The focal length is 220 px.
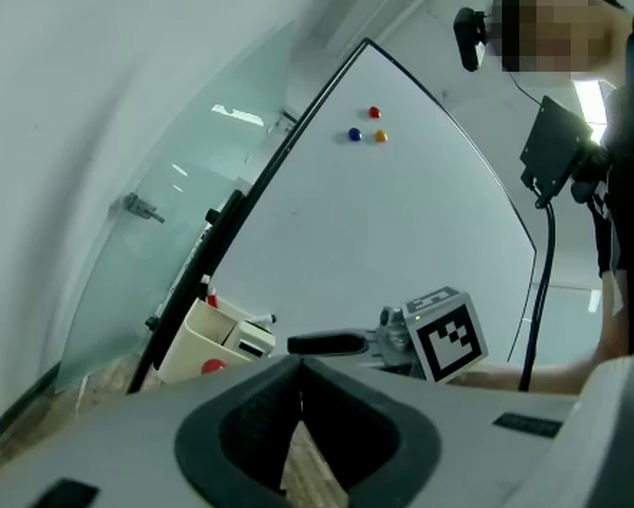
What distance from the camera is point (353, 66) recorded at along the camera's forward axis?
1.371ft

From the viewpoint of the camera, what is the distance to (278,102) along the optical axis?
1652 millimetres

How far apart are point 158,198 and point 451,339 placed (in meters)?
1.162

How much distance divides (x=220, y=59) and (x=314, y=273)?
1.004 meters

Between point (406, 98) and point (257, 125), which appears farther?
point (257, 125)

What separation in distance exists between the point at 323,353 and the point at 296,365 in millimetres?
161

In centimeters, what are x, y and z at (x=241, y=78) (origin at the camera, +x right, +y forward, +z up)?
(-40.0, 94.5, 97.1)

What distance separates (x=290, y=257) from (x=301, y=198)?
0.105 meters

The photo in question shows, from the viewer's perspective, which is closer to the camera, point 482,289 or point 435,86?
point 482,289

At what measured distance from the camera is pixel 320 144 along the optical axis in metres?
0.385

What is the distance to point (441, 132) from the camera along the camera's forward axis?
1.691 ft

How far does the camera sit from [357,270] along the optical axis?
0.410m

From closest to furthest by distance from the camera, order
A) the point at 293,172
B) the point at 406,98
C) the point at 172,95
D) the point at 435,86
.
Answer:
the point at 293,172 → the point at 406,98 → the point at 172,95 → the point at 435,86

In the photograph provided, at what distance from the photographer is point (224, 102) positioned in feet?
3.124

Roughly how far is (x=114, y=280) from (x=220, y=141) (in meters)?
0.988

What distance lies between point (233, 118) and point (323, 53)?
1707 millimetres

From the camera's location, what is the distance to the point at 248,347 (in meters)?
0.242

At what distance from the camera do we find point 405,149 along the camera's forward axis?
0.461 meters

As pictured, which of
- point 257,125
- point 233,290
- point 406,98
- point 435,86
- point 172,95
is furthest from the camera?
point 435,86

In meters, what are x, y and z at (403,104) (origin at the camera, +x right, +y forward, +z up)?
(0.227, 0.468, 0.379)

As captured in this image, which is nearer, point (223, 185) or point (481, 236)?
point (481, 236)

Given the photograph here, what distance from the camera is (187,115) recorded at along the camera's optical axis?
0.741 meters

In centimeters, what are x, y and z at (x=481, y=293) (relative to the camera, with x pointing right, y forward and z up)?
(50.6, 58.3, -12.3)
